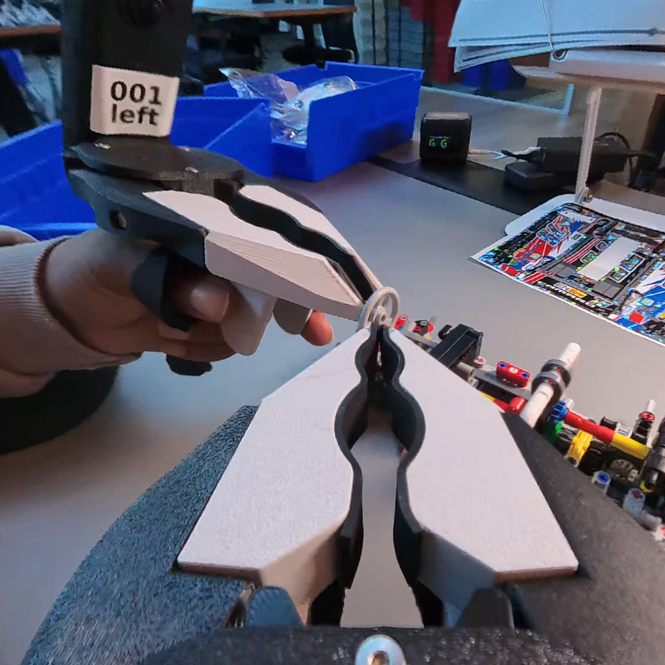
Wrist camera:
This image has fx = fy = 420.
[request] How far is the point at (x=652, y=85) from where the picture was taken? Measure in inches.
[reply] 13.2
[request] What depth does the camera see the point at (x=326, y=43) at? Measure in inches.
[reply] 153.9
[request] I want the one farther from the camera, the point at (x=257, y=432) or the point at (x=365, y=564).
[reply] point at (x=365, y=564)
